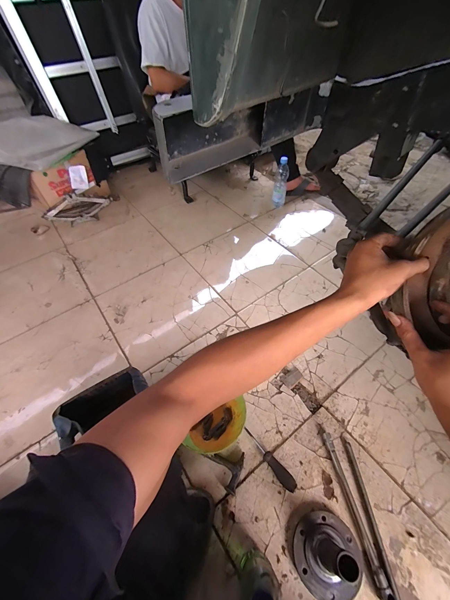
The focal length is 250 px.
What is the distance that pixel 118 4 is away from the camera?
114.7cm

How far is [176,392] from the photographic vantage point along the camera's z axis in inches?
10.81

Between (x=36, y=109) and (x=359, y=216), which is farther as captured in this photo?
(x=36, y=109)

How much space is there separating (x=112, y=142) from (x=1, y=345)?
1.218 m

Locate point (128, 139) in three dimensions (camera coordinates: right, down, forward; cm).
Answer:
(-56.4, -93.4, 143.2)

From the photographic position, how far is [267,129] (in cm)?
53.0

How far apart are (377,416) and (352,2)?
35.76 inches

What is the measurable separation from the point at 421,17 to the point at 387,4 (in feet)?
0.206

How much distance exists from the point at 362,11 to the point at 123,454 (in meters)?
0.766

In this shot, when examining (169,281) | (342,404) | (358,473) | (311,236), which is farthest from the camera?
(311,236)

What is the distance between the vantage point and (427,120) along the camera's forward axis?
45.4cm

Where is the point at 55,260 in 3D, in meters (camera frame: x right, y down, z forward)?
(-0.731, -0.171, 1.061)

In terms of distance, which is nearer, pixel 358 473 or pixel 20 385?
pixel 358 473

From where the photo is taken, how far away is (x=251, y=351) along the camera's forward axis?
29.5 centimetres

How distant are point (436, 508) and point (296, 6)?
1.003 meters

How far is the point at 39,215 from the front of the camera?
46.17 inches

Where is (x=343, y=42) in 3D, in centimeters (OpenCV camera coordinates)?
(23.0, -50.0, 47.7)

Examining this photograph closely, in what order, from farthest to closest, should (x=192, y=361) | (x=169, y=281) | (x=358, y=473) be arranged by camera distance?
(x=169, y=281)
(x=358, y=473)
(x=192, y=361)

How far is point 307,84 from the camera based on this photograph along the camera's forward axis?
1.589 feet

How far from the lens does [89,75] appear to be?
1300mm

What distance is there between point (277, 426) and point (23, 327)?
0.892 m

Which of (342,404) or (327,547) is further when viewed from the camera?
(342,404)

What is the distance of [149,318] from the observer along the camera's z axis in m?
0.887
